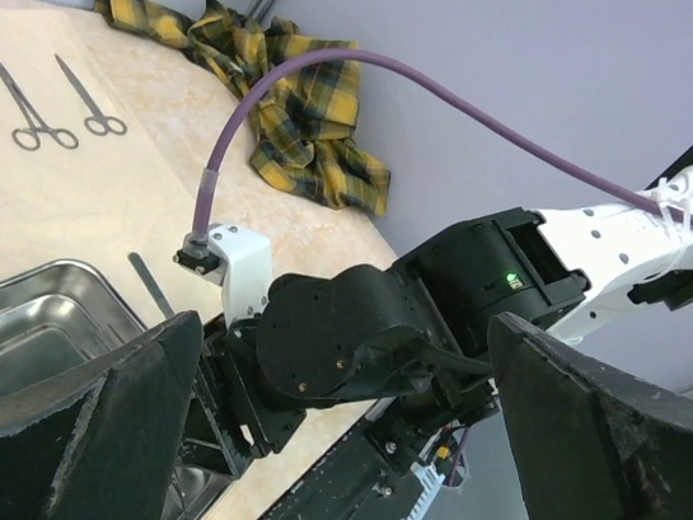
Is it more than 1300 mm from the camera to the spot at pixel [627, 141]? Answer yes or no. no
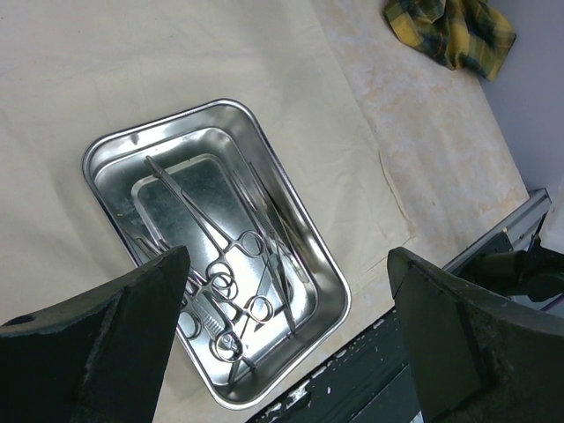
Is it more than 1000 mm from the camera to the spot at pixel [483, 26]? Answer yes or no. no
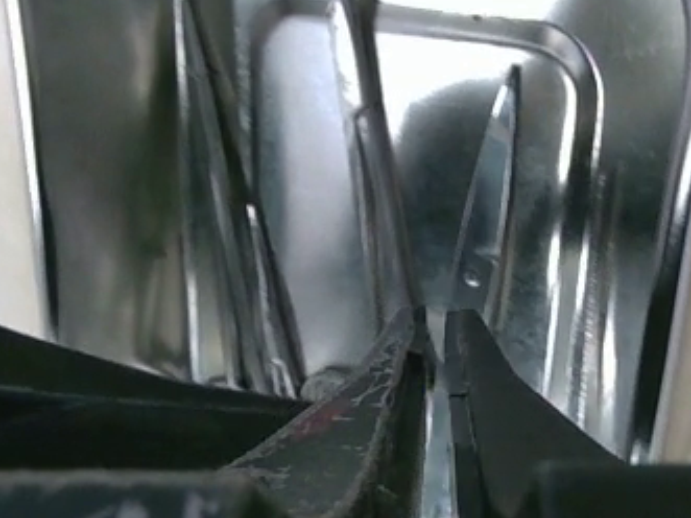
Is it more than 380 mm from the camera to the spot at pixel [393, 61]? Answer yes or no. no
